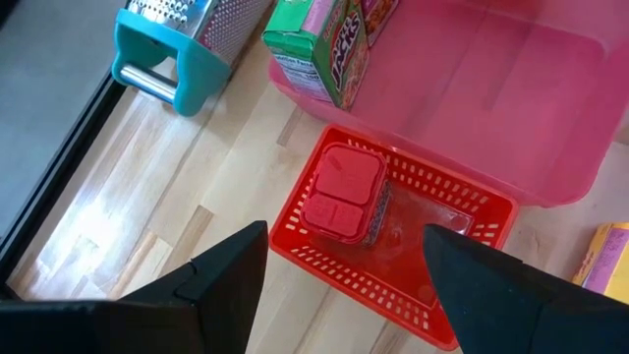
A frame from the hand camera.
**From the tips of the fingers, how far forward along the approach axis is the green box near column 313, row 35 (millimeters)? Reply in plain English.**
Depth-wise, along the approach, the green box near column 313, row 35 lies in front of the fingers by 129mm.

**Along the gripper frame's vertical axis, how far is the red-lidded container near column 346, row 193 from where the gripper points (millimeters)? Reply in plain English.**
The gripper's vertical error to the red-lidded container near column 346, row 193, expressed in its own frame, is 26mm down.

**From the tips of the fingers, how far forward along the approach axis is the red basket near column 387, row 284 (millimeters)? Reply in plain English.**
Depth-wise, along the approach, the red basket near column 387, row 284 lies in front of the fingers by 129mm.

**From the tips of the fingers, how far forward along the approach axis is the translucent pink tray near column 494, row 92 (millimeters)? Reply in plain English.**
Depth-wise, along the approach, the translucent pink tray near column 494, row 92 lies in front of the fingers by 205mm.

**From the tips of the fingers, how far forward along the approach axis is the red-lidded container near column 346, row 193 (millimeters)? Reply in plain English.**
Depth-wise, along the approach, the red-lidded container near column 346, row 193 lies in front of the fingers by 104mm.

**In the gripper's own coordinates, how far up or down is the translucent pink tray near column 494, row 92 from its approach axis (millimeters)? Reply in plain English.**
For the arm to point straight at the translucent pink tray near column 494, row 92, its up/down shift in the gripper's own frame is 32mm up.

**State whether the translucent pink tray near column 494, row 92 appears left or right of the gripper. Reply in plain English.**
Relative to the end effector, the translucent pink tray near column 494, row 92 falls on the right.

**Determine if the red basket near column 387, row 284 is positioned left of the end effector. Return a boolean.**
False

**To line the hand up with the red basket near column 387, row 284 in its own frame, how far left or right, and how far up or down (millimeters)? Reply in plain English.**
To line the gripper up with the red basket near column 387, row 284 in its own frame, it should move 50mm right and 121mm down.

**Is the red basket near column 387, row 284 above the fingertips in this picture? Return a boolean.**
False.

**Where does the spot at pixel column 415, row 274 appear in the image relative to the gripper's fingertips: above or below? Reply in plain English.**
The spot at pixel column 415, row 274 appears below the gripper's fingertips in the image.

